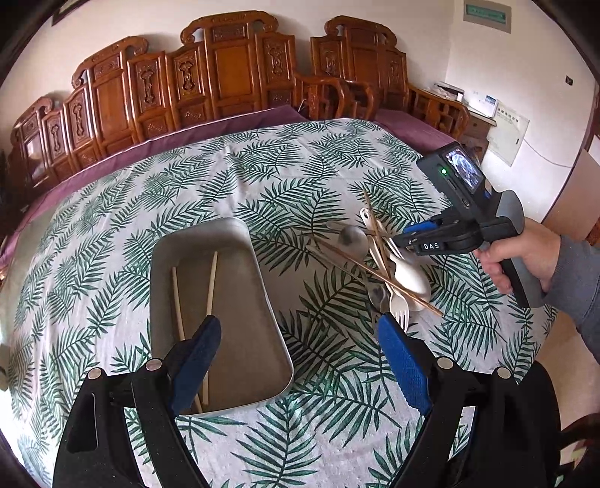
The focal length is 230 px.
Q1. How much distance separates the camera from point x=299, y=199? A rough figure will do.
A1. 0.38 m

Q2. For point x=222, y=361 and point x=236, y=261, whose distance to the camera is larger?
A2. point x=236, y=261

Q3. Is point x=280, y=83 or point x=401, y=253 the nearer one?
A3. point x=401, y=253

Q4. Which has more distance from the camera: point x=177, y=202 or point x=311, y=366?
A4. point x=177, y=202

